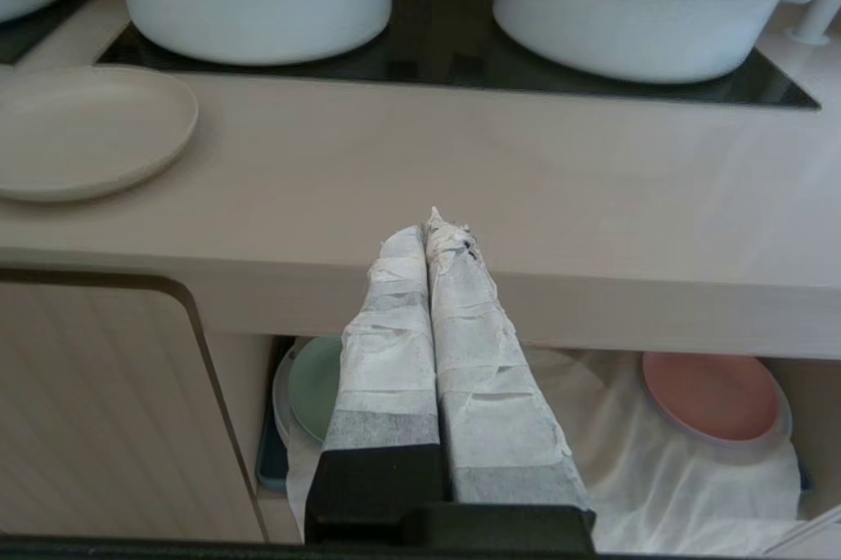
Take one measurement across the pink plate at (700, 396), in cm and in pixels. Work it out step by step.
True size ~ 19.0 cm
Endpoints: (651, 394), (779, 400)
Size in pixels = sqrt((779 - 651)**2 + (400 - 394)**2) = 128 px
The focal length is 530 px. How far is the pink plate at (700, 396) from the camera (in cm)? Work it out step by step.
Distance = focal length * true size / size in pixels = 530 * 19.0 / 128 = 78.7 cm
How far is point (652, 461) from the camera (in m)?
0.726
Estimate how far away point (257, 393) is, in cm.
68.3
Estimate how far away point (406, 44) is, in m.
0.624
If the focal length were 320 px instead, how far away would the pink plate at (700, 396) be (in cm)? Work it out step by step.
Distance = focal length * true size / size in pixels = 320 * 19.0 / 128 = 47.5 cm
